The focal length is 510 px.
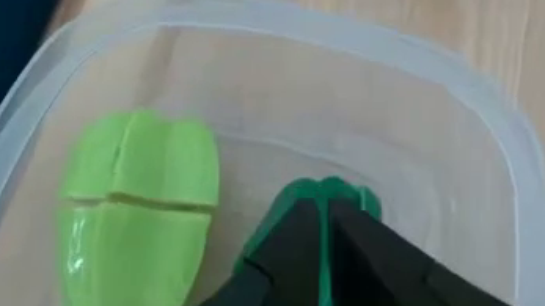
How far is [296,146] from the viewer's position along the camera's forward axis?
196mm

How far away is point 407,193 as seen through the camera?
18.8 cm

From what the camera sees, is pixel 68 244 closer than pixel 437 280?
No

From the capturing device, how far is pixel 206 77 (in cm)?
20.7

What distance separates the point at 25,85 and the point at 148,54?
53 mm

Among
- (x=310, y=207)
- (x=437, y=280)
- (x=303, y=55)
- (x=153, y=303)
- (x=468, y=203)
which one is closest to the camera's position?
(x=437, y=280)

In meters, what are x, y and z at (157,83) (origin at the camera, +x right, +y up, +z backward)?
(-0.047, 0.029, -0.208)

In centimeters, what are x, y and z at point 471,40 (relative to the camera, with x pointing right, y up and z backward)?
(8.1, 4.6, -20.3)

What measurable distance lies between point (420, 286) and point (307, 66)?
0.148 m

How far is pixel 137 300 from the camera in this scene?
0.150 metres

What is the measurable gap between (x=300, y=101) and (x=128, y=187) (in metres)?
0.079

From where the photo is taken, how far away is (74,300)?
152 millimetres

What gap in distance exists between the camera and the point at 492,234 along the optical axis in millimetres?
182

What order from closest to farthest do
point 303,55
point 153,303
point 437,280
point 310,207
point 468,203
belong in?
point 437,280 < point 310,207 < point 153,303 < point 468,203 < point 303,55

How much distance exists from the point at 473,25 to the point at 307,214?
149mm

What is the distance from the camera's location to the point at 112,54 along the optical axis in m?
0.213

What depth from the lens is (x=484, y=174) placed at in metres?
0.188

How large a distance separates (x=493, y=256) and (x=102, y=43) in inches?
6.91

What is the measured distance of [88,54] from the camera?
21.4cm

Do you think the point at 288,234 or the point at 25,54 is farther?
the point at 25,54

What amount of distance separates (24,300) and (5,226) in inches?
1.15

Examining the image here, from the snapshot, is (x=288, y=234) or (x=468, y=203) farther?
(x=468, y=203)

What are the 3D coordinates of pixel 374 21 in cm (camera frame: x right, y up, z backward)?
(4.2, 5.5, -20.8)
